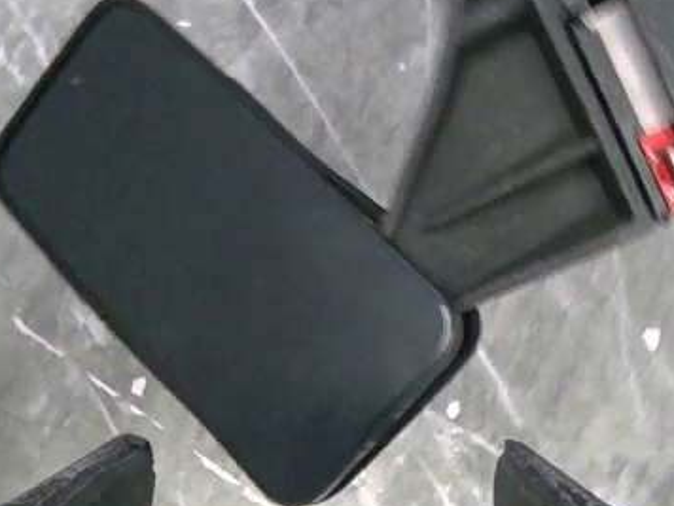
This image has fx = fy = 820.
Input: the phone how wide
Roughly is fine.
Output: 74 mm
